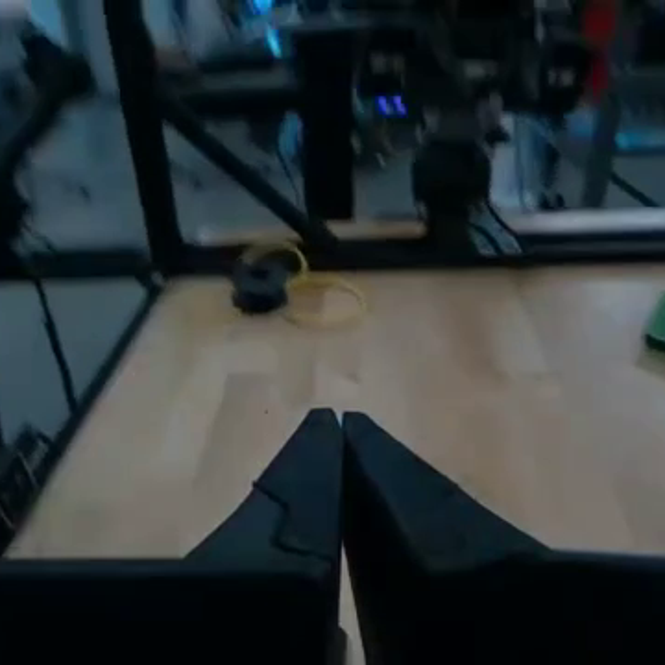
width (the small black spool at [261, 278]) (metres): 0.058
